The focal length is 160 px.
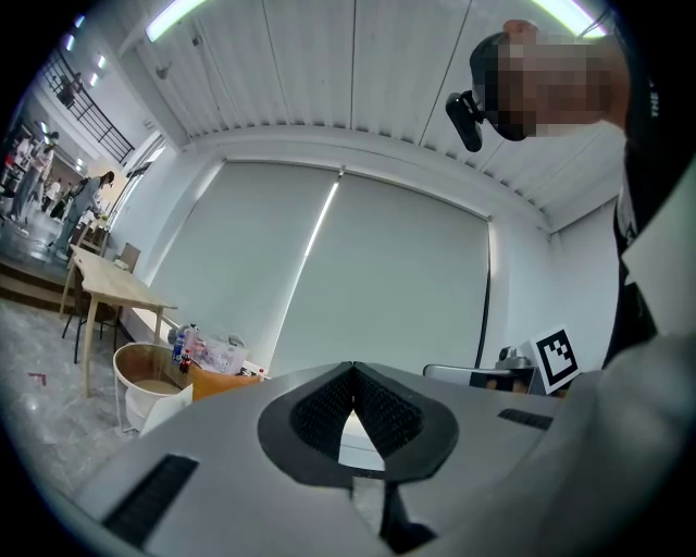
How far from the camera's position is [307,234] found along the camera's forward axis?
1.406 m

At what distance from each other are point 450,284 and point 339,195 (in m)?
1.322

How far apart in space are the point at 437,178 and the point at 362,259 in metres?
1.165

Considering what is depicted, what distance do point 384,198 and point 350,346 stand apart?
1.376m

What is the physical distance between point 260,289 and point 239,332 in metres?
0.408

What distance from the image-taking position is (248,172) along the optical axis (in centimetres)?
161.5

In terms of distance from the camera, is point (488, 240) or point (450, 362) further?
point (488, 240)

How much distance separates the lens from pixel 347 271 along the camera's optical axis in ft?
4.317

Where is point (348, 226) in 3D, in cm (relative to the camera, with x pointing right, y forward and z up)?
(-0.8, 141.3, 47.3)

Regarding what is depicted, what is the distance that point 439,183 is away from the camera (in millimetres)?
1417

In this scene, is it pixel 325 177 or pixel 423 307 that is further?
pixel 325 177

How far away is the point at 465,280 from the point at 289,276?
5.113ft

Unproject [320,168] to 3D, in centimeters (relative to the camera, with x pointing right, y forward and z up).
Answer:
(-31.9, 158.7, 123.2)

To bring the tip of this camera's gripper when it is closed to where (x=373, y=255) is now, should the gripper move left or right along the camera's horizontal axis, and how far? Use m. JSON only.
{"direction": "right", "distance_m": 0.193}

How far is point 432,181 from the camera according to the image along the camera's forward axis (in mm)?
1427

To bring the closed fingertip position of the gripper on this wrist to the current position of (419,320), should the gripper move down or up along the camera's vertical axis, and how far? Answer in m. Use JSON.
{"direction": "down", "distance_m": 0.267}

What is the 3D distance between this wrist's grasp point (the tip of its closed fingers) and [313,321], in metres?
1.172

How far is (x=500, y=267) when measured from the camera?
123.3 centimetres

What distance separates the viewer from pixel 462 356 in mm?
1171

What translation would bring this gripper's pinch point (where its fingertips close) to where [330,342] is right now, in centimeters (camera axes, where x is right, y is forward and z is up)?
(-15.3, 107.4, -41.1)

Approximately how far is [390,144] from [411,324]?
5.600 ft

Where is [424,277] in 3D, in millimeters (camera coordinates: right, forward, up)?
(634, 1317, 19)

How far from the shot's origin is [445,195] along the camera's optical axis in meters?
1.469

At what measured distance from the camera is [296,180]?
5.120ft

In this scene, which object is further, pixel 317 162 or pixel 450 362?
pixel 317 162
